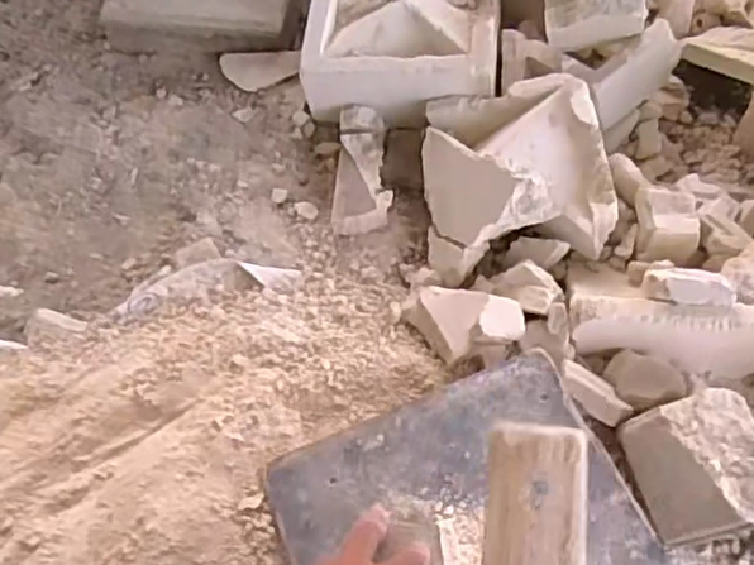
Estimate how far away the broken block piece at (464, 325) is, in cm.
69.9
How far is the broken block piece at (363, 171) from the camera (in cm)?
83.4
